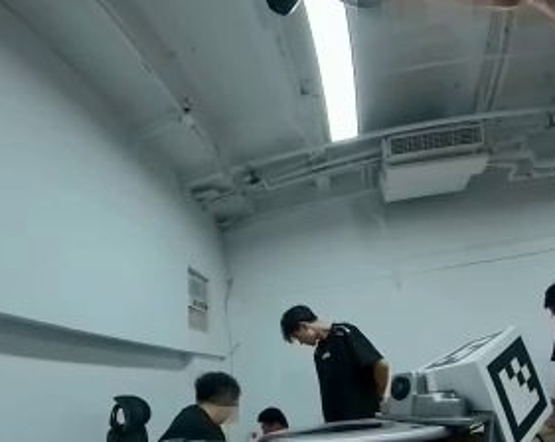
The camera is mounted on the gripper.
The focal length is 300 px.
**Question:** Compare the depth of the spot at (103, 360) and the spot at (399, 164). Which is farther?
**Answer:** The spot at (399, 164)

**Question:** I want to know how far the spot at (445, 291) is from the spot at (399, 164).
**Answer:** 122 cm

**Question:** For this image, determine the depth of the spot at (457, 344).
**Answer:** 255 cm

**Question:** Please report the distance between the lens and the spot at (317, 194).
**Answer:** 345 cm

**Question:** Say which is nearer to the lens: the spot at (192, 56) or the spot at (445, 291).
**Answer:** The spot at (192, 56)

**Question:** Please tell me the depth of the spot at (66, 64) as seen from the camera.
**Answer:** 157 cm

